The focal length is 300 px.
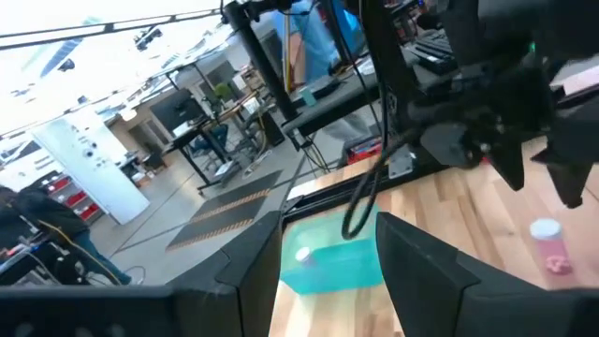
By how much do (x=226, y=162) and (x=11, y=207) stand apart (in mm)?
2440

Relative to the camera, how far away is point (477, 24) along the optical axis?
0.233m

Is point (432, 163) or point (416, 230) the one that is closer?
point (416, 230)

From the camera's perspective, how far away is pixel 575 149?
0.725 feet

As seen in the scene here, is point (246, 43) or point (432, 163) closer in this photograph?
point (432, 163)

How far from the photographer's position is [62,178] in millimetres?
4714

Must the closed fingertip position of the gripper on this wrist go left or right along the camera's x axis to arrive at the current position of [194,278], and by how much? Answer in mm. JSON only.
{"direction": "left", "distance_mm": 32}

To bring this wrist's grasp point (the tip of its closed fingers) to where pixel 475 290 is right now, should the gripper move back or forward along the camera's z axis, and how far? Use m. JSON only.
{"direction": "back", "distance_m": 0.053}

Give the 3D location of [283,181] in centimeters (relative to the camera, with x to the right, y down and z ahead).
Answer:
(-20.9, 10.8, 334.9)

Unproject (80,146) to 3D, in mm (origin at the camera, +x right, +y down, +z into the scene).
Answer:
(-3532, -395, 4772)

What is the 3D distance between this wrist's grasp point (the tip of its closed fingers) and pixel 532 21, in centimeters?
19.2

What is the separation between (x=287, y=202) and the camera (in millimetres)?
822

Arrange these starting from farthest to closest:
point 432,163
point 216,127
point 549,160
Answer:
1. point 216,127
2. point 432,163
3. point 549,160

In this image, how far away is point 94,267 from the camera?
9.156 ft

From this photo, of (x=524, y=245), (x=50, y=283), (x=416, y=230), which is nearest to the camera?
(x=416, y=230)

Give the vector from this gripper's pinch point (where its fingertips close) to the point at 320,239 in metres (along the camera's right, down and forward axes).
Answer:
(0.026, 0.112, 0.479)

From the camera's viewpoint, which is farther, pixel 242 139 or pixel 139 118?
pixel 139 118

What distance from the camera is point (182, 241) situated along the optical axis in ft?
11.230

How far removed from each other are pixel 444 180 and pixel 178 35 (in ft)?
17.114

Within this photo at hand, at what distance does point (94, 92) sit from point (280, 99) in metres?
5.150

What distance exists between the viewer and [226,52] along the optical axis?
5.007 metres

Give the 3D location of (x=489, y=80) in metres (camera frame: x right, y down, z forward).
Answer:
(0.152, -0.073, 0.243)

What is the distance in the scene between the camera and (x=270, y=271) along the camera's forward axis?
0.277ft

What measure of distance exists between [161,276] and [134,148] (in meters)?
3.219

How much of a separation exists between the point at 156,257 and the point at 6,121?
10.086 feet

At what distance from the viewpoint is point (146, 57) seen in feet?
15.761

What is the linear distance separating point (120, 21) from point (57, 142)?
2.292 meters
